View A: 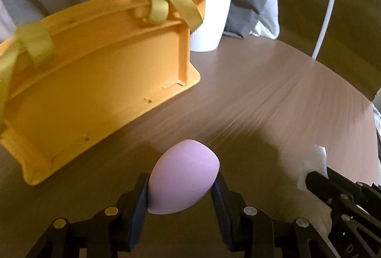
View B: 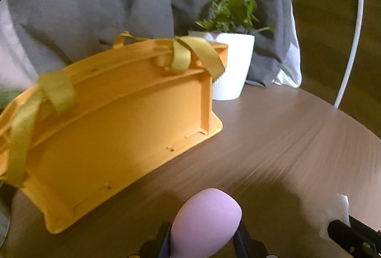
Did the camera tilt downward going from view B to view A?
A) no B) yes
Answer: B
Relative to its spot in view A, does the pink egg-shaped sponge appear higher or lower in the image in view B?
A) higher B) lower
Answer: B
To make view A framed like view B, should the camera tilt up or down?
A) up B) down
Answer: A
